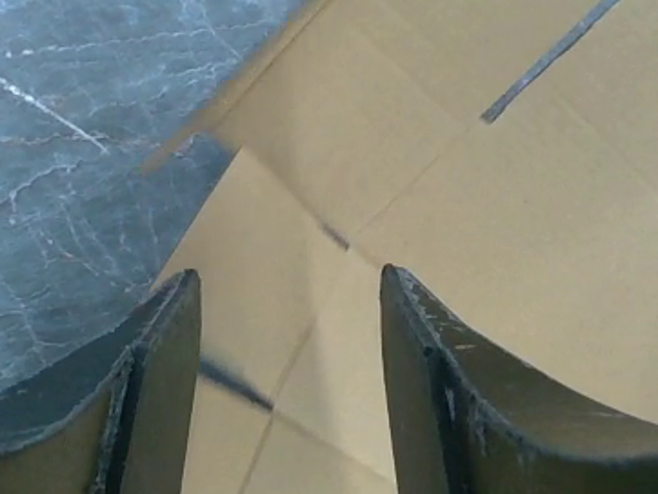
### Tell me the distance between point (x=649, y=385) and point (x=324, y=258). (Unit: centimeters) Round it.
roughly 13 centimeters

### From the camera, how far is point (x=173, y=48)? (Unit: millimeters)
roughly 297 millimeters

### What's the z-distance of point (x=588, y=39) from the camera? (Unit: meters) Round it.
roughly 0.21 meters

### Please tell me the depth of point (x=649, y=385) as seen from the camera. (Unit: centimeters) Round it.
roughly 26 centimeters

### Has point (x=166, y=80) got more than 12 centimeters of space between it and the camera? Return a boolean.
true

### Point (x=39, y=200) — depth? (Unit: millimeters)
roughly 254 millimeters

